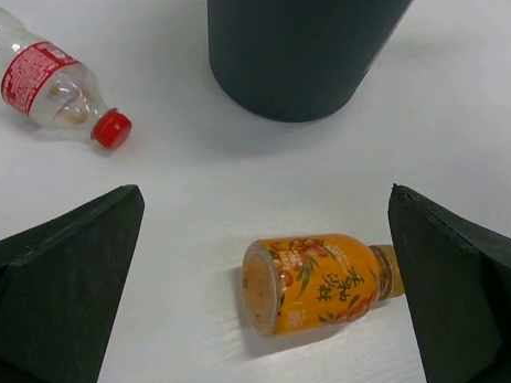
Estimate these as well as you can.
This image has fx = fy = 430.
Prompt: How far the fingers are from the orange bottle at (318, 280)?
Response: 0.147 meters

